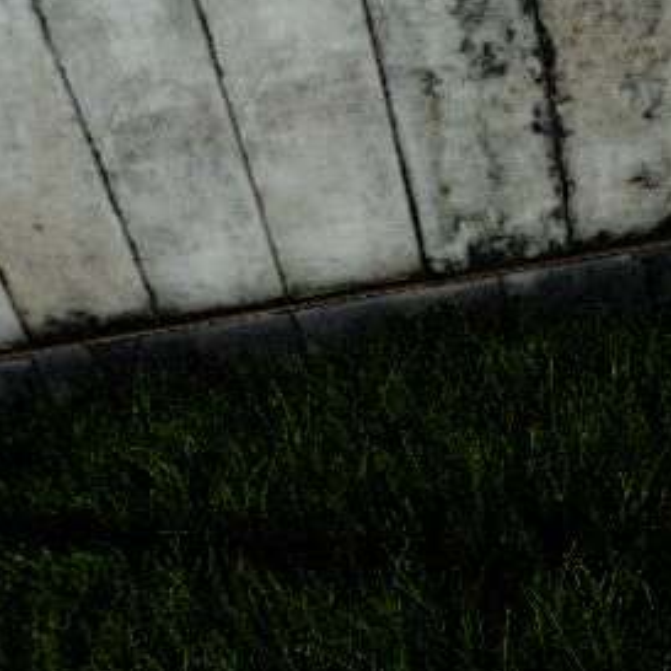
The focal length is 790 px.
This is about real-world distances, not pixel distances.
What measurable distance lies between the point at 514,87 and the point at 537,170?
2.19ft

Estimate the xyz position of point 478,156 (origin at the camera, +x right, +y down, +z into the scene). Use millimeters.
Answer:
(1151, -1420, 6122)

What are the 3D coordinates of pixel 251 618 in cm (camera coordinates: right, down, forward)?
(-40, 146, 418)

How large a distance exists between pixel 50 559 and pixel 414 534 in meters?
2.18

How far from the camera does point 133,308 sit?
7283mm

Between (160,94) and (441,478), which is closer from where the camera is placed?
(441,478)

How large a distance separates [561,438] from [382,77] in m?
3.12

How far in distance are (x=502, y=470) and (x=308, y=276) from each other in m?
2.94

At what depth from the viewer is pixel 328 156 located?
20.9 feet

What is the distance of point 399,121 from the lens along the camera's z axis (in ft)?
20.1

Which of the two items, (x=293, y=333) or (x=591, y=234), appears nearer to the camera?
(x=591, y=234)

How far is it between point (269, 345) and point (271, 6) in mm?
2786

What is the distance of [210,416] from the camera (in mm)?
5957

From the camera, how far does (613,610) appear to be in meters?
3.56

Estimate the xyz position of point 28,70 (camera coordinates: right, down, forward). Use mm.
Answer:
(-2302, -2049, 6551)

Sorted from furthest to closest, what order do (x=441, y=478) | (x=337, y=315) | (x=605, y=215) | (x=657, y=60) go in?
(x=337, y=315), (x=605, y=215), (x=657, y=60), (x=441, y=478)

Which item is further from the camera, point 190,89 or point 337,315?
point 337,315

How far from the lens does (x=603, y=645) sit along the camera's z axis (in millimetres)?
3324

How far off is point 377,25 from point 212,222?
2.10 m

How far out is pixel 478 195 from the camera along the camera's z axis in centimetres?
625

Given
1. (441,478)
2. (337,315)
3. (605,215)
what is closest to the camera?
(441,478)

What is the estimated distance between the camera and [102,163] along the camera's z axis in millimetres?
6764

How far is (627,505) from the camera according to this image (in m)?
3.92
